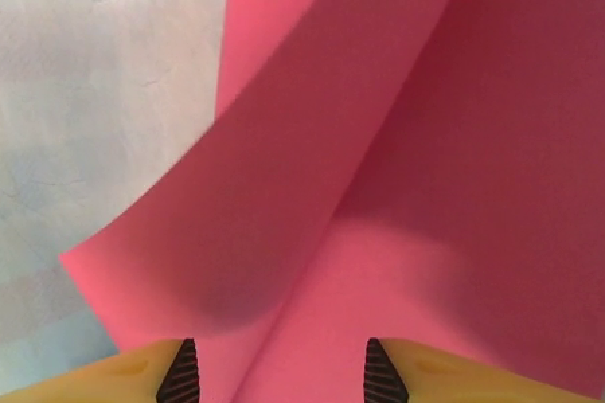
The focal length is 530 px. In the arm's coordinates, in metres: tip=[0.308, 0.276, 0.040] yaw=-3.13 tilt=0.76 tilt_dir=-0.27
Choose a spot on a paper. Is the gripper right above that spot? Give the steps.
Paper: at (515, 220)
Spot straight below the gripper: (364, 306)
Gap right in the picture ≈ 0.028 m
Gap up in the picture ≈ 0.026 m
Picture right, in the arm's axes = (cos(yaw), sin(yaw)) = (cos(-3.13), sin(-3.13)) = (-1.000, -0.012)
Picture up, in the arm's axes = (-sin(yaw), cos(yaw)) = (0.012, -1.000)
Move = gap right · picture right + gap up · picture up = 0.028 · (-1.000, -0.012) + 0.026 · (0.012, -1.000) = (-0.028, -0.026) m
New position = tip + move = (0.308, 0.276) + (-0.028, -0.026) = (0.280, 0.250) m
Length of the move = √((-0.028)² + (-0.026)²) = 0.038 m
Lined up (within 0.02 m)? 0.038 ≥ 0.02, so no
